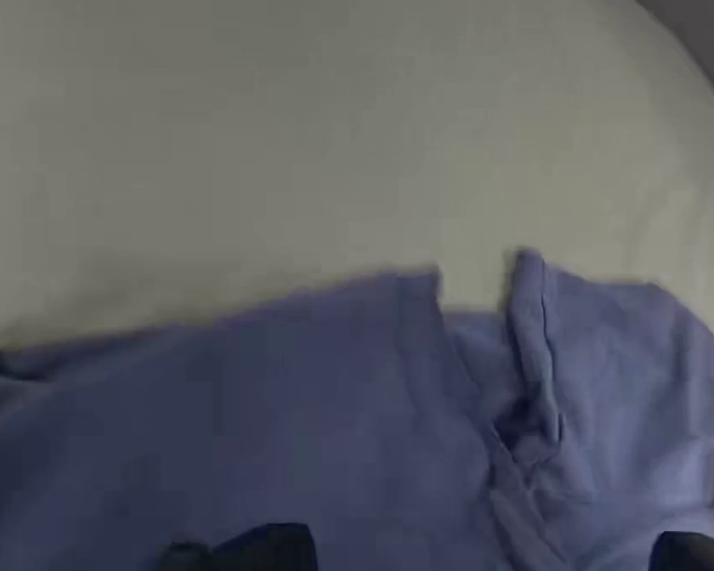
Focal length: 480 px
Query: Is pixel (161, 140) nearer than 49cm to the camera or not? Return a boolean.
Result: true
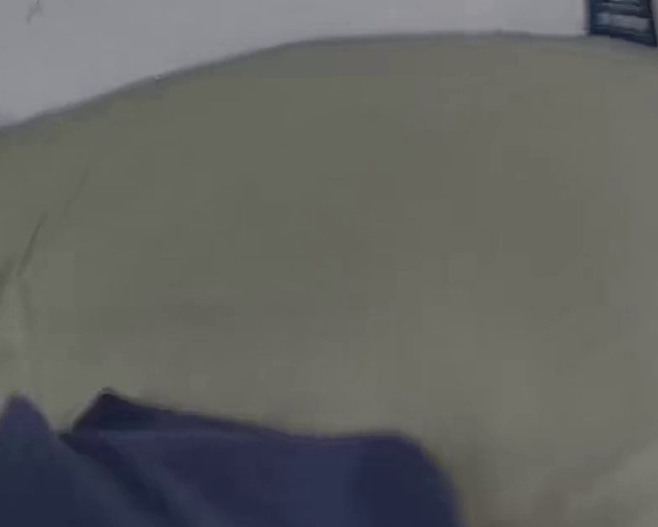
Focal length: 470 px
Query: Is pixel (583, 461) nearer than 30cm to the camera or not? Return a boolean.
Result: true
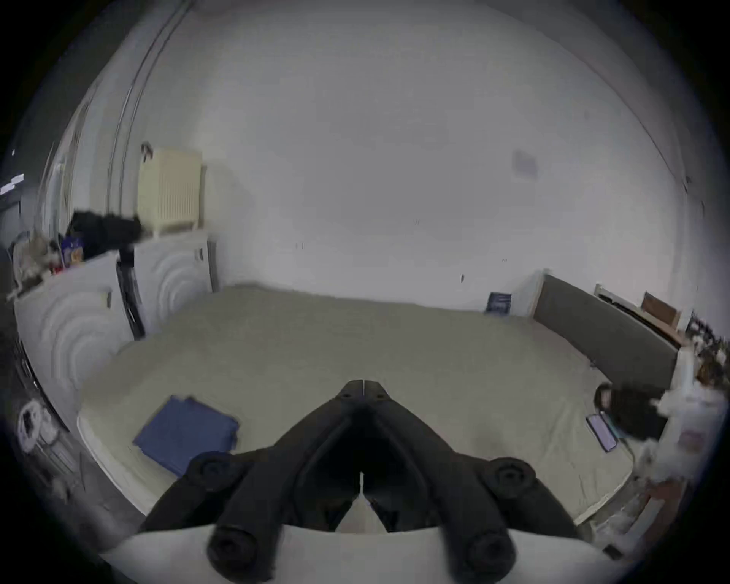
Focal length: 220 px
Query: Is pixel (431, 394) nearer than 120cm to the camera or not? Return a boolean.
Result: true
